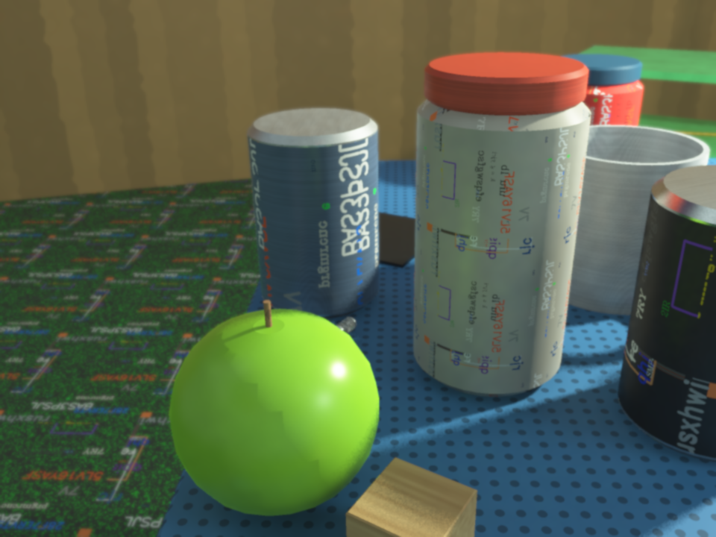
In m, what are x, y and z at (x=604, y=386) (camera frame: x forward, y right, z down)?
(0.346, 0.122, 0.058)

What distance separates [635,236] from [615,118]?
212 mm

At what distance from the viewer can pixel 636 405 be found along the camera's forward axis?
30.9cm

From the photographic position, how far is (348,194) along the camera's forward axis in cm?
38.1

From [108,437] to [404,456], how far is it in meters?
1.561

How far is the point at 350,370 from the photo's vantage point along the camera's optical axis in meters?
0.254

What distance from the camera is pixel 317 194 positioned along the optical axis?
0.375m

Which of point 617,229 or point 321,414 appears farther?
point 617,229

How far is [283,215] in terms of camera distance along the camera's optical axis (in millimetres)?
384

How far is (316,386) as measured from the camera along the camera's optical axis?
24.2 centimetres

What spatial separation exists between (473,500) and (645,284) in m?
0.122

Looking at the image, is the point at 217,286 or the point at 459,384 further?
the point at 217,286

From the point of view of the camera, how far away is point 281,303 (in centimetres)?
41.1

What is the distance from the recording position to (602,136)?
1.473ft

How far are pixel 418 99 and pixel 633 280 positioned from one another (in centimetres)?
326.5

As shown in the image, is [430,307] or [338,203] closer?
[430,307]

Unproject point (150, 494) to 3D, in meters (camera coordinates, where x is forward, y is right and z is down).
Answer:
(1.518, -0.451, 0.490)

